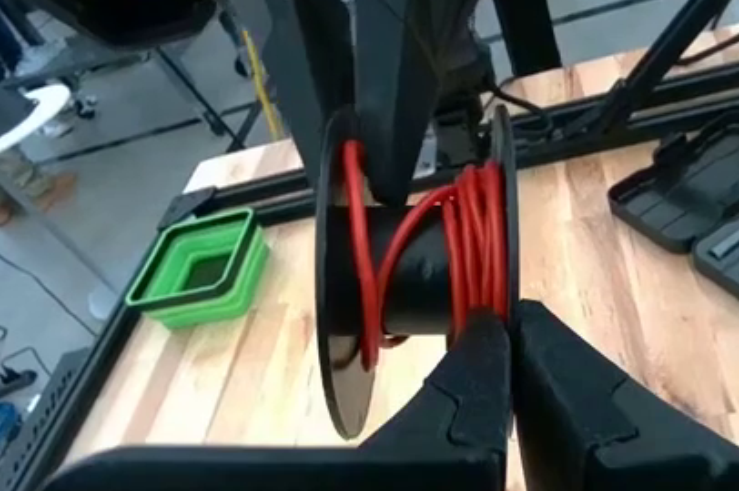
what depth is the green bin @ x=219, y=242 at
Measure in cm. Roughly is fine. Estimated at 63 centimeters.
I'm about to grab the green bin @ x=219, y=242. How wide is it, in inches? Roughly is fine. The green bin @ x=219, y=242: about 5 inches.
